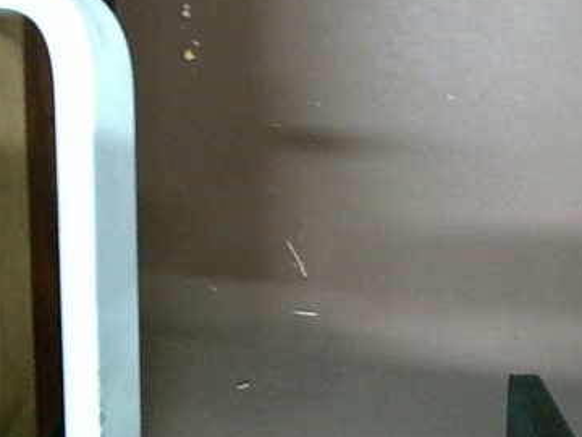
From the fingertips, the distance to the white handle comes to 0.107 m.
